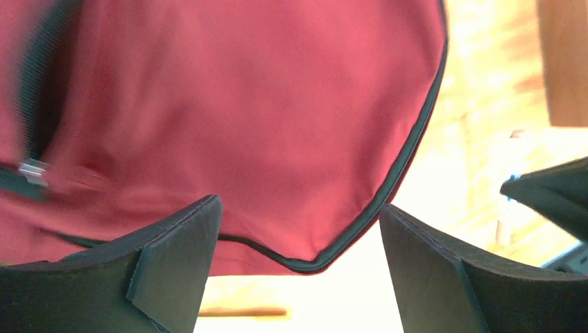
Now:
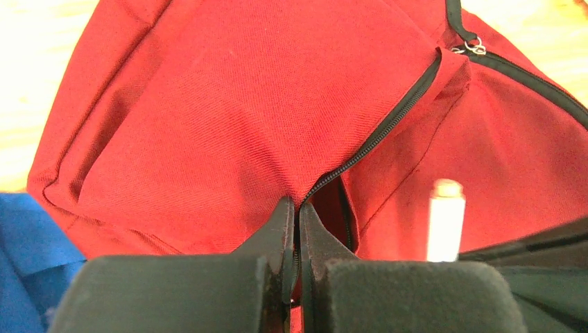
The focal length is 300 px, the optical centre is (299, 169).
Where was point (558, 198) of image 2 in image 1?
[386, 24]
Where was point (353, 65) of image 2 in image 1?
out of view
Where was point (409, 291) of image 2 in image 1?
on the gripper
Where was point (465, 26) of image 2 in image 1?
out of view
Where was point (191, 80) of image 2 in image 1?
out of view
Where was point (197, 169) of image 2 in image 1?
out of view
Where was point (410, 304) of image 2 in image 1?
on the gripper
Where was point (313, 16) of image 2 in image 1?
out of view
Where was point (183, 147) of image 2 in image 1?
out of view
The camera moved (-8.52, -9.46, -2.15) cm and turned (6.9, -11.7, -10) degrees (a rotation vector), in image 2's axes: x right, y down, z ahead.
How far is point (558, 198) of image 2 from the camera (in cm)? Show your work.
In image 1: (386, 24)
Lens distortion: small
With the camera's turn undone = (386, 24) rotated by (-6.9, 11.7, 10) degrees = (474, 78)
Disparity in y = 78 - 198 = -120 px
Pixels from centre = 78 - 169 = -91 px
Depth = (focal length * move down - pixels from centre * move ahead) / disparity = (300 * (-9.46) - (-91) * (-2.15)) / (-120) = (-2838 - 195.65) / (-120) = -3033.65 / (-120) = 25.3 cm
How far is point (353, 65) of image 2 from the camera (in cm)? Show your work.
In image 1: out of view, so can't triangulate
Estimated depth: about 17.1 cm
